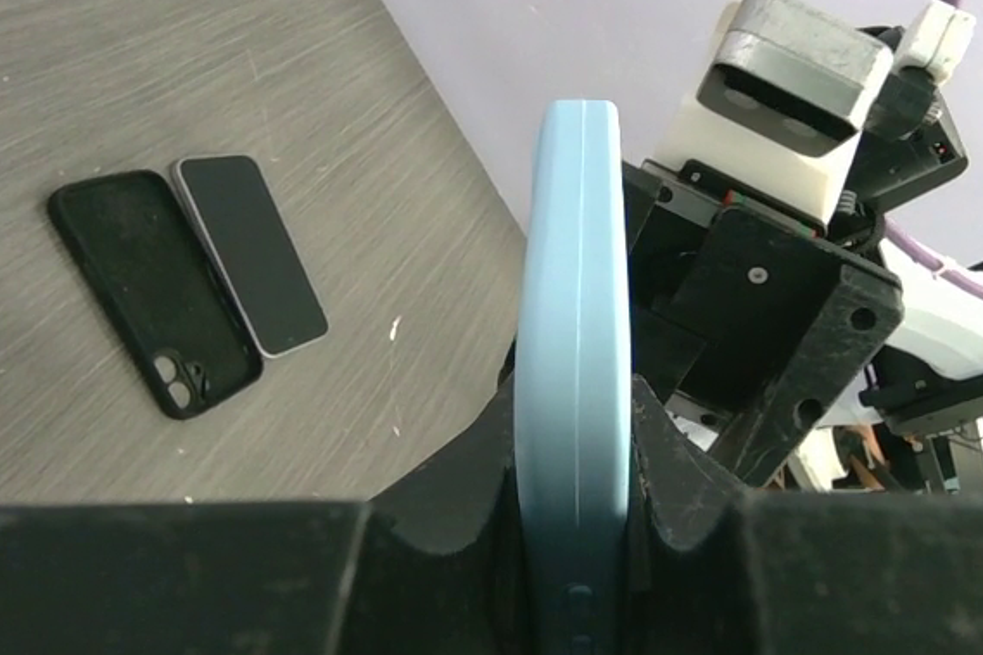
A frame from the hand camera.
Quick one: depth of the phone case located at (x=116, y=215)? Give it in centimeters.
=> Roughly 44.7 centimeters
